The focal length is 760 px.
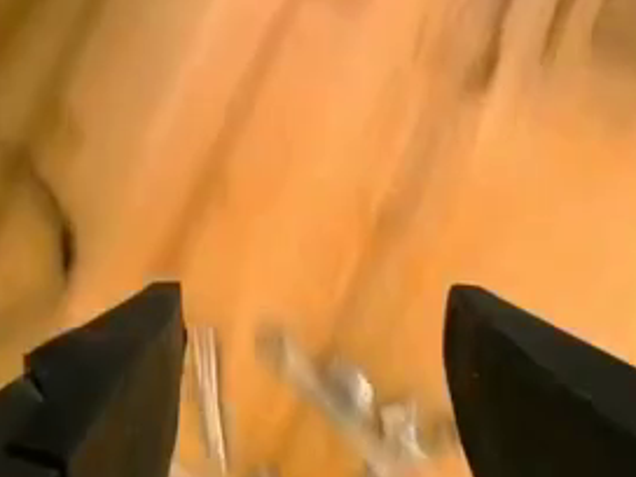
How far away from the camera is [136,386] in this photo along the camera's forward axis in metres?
0.075

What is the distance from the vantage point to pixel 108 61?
0.458 m

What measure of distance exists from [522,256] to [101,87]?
0.892 ft

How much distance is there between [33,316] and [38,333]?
10 millimetres

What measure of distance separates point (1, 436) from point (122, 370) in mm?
16

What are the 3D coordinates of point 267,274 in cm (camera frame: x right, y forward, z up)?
(-3.1, 44.3, -2.1)

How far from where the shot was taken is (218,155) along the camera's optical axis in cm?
45.3

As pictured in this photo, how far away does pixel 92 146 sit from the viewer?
17.61 inches

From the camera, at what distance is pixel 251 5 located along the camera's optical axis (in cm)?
47.2

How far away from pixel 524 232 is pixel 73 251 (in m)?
0.265

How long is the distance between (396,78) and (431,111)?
2.9 centimetres

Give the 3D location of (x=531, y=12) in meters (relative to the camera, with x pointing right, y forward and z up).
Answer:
(0.132, 0.486, 0.142)

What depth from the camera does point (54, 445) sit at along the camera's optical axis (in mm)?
61

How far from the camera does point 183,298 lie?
17.20 inches

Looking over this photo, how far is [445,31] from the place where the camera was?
0.479m

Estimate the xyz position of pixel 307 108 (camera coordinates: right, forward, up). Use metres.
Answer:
(-0.008, 0.463, 0.080)

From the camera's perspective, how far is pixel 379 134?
46.4 cm

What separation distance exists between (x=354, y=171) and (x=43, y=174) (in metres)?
0.188
